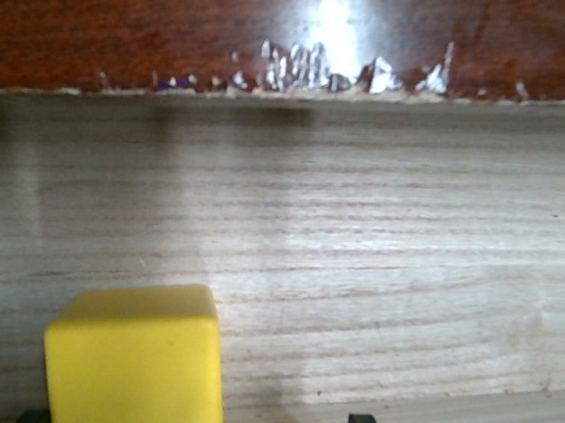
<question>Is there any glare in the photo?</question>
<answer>Yes, a bright reflection shows on the glossy dark wood at the top.</answer>
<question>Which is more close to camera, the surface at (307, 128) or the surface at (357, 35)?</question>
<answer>the surface at (357, 35)</answer>
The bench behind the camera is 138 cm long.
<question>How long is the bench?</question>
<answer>The bench is 138 cm long.</answer>
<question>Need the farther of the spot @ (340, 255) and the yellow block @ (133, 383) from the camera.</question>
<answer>the spot @ (340, 255)</answer>
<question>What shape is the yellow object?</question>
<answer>Roughly a cube, with rounded edges</answer>
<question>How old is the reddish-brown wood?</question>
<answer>The photo can't show its age</answer>
